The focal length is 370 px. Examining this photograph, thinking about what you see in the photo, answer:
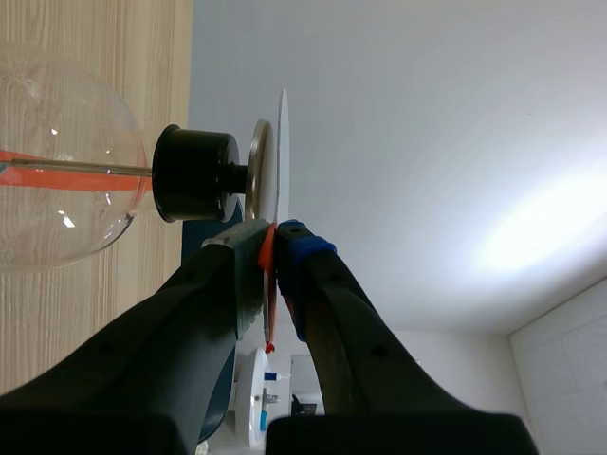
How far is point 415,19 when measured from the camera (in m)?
0.91

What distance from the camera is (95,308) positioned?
1.010ft

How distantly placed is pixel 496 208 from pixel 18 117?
1639 millimetres

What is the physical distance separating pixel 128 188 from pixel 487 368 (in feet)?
9.86

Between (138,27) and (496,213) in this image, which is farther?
(496,213)

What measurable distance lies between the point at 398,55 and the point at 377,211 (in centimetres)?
70.8

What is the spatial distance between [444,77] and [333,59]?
1.041ft

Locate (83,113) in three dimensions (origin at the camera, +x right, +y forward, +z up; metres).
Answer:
(-0.078, 0.127, 0.039)

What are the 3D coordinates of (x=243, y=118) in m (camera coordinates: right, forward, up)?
(-0.209, 1.179, 0.338)

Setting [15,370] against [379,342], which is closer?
[379,342]

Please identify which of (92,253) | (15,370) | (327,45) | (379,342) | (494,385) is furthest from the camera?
(494,385)

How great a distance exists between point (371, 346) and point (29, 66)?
0.15 meters

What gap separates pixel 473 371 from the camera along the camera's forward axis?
2611 mm

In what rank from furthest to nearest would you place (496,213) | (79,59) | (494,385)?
1. (494,385)
2. (496,213)
3. (79,59)

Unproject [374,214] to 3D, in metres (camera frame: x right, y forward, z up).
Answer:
(0.276, 1.583, 0.045)

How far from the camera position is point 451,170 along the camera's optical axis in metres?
1.34

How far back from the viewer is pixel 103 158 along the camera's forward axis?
0.416ft

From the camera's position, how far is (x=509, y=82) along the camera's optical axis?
41.02 inches

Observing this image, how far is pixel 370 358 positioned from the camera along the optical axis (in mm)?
65

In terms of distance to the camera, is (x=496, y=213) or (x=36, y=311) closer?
(x=36, y=311)

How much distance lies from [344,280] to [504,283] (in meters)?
2.27

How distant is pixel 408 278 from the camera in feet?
6.77

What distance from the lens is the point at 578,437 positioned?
2067 mm
